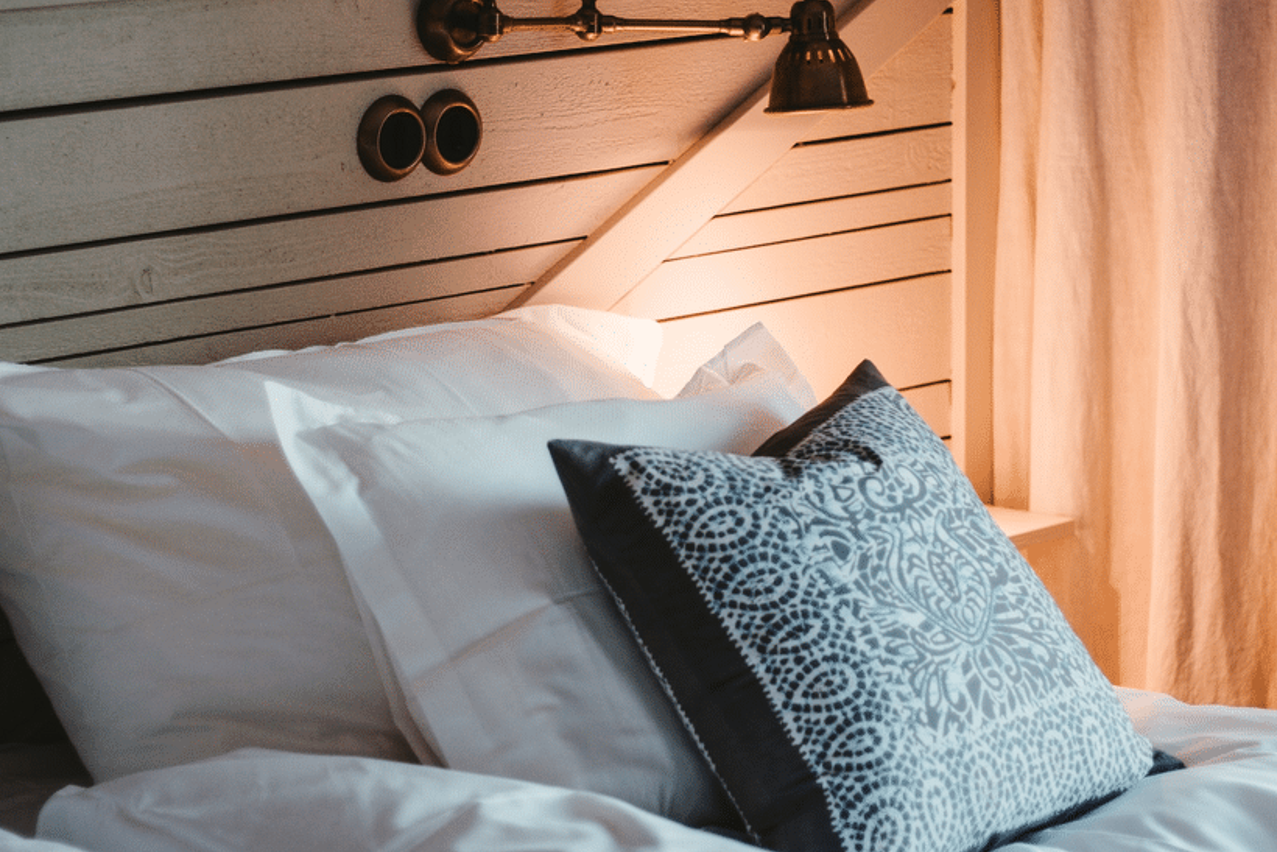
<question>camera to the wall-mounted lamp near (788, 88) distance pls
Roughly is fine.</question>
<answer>9 feet.</answer>
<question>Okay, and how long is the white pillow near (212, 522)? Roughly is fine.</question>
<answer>2 feet.</answer>
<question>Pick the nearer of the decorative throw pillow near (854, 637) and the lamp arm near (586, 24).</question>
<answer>The decorative throw pillow.</answer>
